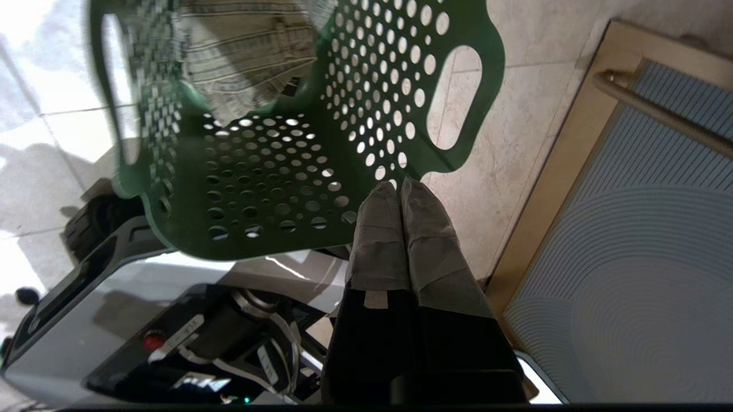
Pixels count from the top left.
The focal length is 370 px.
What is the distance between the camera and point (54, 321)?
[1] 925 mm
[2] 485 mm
2
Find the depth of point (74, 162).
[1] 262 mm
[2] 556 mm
2
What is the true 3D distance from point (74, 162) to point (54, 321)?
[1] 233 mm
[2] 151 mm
1
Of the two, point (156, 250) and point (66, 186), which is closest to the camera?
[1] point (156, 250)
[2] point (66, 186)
1
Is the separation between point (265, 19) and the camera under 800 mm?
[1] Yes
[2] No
1
